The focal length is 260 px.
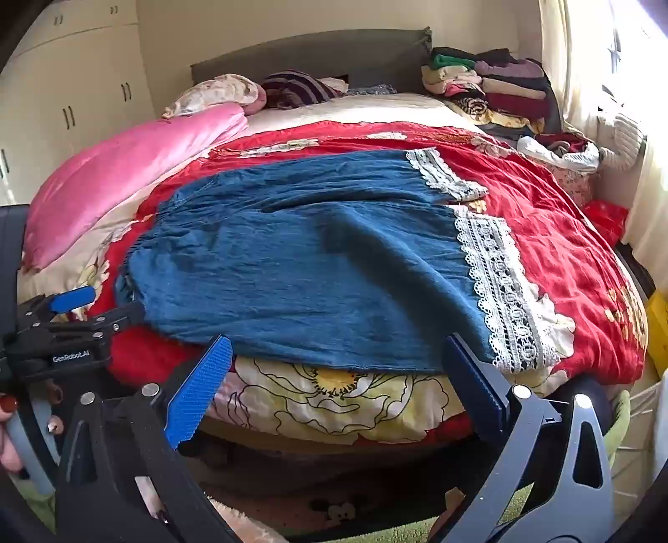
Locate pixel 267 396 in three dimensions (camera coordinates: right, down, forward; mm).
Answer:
(-54, 105, 184)

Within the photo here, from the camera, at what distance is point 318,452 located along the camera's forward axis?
18.9cm

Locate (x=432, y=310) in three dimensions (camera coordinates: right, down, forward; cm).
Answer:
(8.1, 3.6, 19.8)

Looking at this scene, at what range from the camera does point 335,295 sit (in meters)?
0.23

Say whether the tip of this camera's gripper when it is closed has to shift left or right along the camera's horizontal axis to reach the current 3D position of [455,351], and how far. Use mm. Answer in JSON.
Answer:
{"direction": "right", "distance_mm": 49}

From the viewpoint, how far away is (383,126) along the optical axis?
2.150 feet

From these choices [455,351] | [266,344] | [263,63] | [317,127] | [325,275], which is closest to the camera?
[455,351]

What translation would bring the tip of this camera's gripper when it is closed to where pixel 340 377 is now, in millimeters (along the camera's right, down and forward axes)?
(4, 49, 56)

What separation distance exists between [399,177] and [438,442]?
371mm

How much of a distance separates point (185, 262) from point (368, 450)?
0.912 feet

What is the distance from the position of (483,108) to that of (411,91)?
2.284 ft

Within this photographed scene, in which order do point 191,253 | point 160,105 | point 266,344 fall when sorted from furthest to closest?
point 160,105, point 191,253, point 266,344

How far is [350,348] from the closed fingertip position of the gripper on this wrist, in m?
0.07

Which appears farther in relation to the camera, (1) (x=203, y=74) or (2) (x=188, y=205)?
(1) (x=203, y=74)

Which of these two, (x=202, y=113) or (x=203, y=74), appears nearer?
(x=202, y=113)

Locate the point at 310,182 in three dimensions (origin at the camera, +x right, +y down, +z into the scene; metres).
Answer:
(-0.037, -0.132, 0.385)

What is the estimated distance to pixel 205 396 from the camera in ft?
0.27

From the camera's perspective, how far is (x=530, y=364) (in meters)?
0.14

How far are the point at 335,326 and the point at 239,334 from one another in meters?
0.08

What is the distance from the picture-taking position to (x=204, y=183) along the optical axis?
15.77 inches

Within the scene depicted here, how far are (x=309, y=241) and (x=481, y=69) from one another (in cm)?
187.5

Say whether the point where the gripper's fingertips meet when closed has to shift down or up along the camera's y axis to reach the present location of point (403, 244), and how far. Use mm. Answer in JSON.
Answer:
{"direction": "up", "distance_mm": 58}

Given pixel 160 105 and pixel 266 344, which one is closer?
pixel 266 344

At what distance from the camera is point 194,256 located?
27.3 centimetres

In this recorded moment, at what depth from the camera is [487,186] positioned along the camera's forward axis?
0.33 m

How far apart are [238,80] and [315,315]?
1.61 m

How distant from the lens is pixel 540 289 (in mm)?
198
